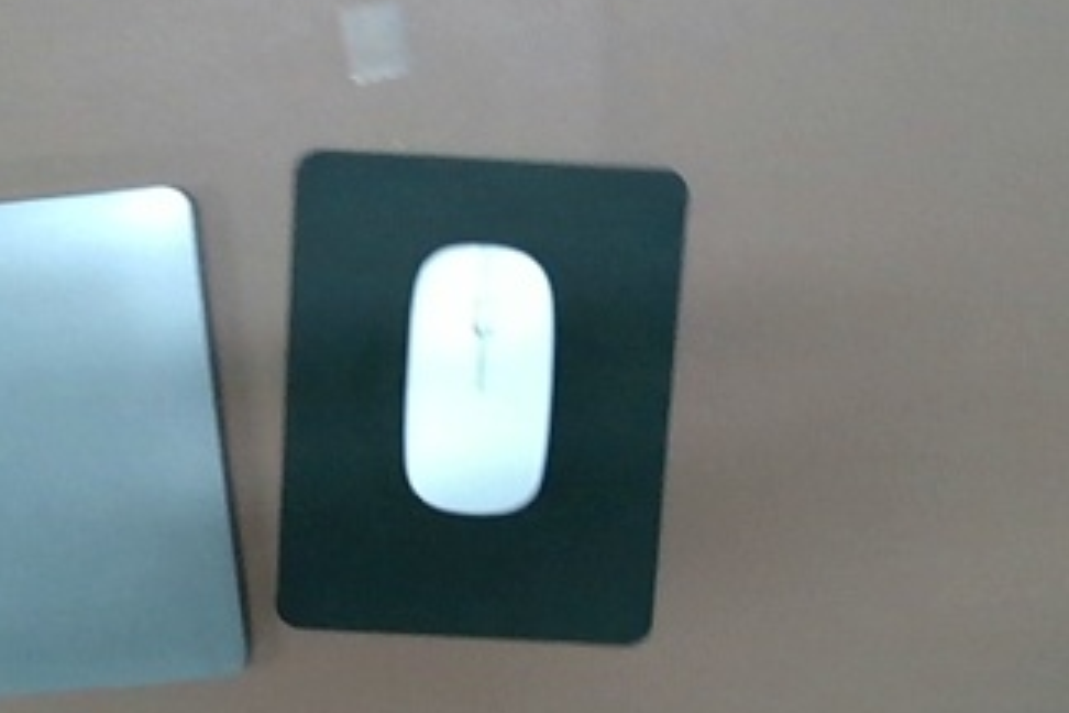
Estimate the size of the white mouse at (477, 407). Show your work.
Physical size ≈ 11.5 cm
Endpoints: (474, 513), (484, 245)
Size in the image = √((484 - 474)² + (513 - 245)²) = 268 px
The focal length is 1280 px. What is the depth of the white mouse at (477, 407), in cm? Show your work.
Depth = focal length × physical size / size in the image = 1280 × 11.5 / 268 = 54.9 cm
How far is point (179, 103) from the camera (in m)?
0.529
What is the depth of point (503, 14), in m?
0.525
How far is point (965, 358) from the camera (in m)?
0.544
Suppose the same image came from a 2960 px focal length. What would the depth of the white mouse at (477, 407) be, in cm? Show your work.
Depth = focal length × physical size / size in the image = 2960 × 11.5 / 268 = 127.0 cm
